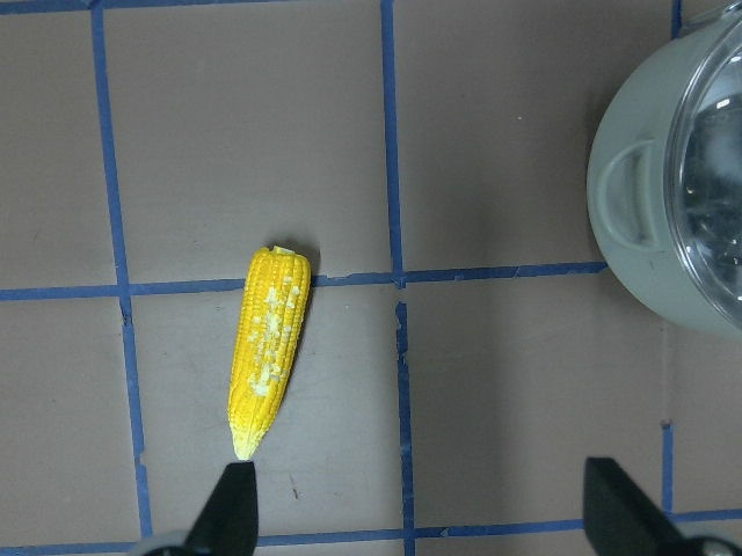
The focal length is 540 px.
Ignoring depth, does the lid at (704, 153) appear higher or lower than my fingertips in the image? Higher
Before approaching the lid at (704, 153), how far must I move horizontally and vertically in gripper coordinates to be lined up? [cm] 24.5 centimetres to the right / 12.7 centimetres up
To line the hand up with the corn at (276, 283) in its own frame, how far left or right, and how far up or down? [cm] 9.1 centimetres to the left / 2.5 centimetres up
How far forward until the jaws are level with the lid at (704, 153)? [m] About 0.280 metres
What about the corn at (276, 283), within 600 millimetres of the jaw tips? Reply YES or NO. YES
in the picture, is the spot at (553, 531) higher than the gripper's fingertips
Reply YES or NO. NO
